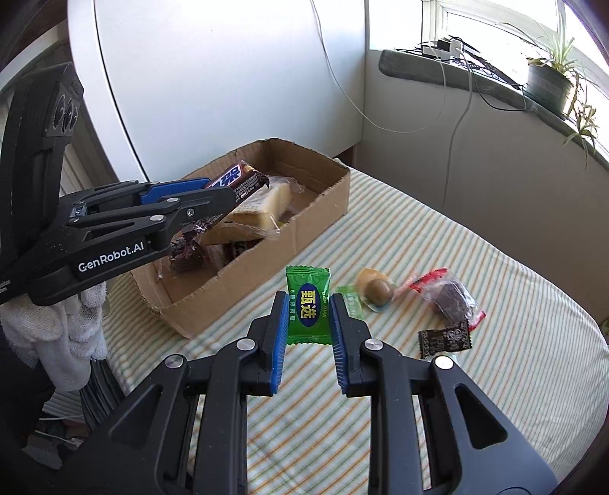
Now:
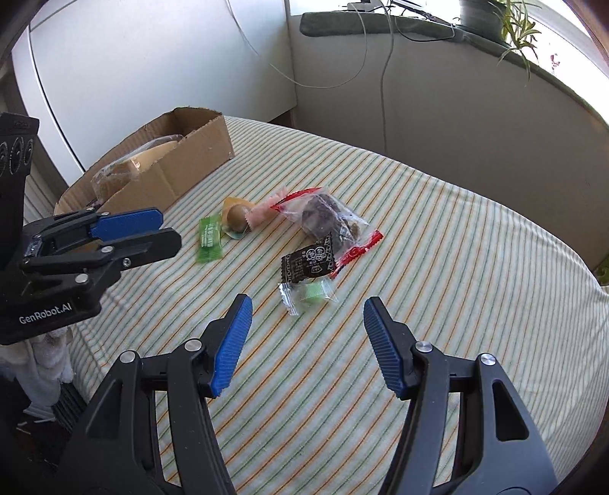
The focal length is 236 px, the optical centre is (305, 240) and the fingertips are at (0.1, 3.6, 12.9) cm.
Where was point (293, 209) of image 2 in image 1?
[429, 290]
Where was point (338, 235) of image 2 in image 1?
[466, 318]
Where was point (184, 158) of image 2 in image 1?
[315, 216]
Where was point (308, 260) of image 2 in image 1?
[449, 339]
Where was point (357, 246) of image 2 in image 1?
[471, 324]
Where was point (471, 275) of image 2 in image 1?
[531, 344]
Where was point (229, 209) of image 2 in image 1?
[368, 282]
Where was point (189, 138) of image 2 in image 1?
[325, 196]
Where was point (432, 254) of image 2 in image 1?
[511, 328]
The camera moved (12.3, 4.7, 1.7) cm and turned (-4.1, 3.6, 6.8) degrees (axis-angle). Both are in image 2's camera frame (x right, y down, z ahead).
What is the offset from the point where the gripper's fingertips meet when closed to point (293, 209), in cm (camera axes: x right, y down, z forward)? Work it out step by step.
Same point in image 1: (429, 290)
Lens distortion: too large to triangulate
Estimated depth ≈ 18.9 cm
Right of the camera = (x - centre x) * depth / focal length = (293 - 305) * 18.9 / 236 = -1.0 cm
Down from the camera = (y - centre y) * depth / focal length = (209 - 240) * 18.9 / 236 = -2.5 cm
Offset = (right, down, depth) - fingertips = (-1.0, -2.5, 18.9) - (0.1, 3.6, 12.9) = (-1.1, -6.1, 6.0) cm
Is that point where the fingertips would close? no
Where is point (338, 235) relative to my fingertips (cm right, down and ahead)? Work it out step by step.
Same point in image 1: (466, 318)
Lens distortion: too large to triangulate
Estimated depth ≈ 17.1 cm
Right of the camera = (x - centre x) * depth / focal length = (338 - 305) * 17.1 / 236 = 2.4 cm
Down from the camera = (y - centre y) * depth / focal length = (235 - 240) * 17.1 / 236 = -0.4 cm
Offset = (right, down, depth) - fingertips = (2.4, -0.4, 17.1) - (0.1, 3.6, 12.9) = (2.3, -4.0, 4.2) cm
Is that point where the fingertips would close? no
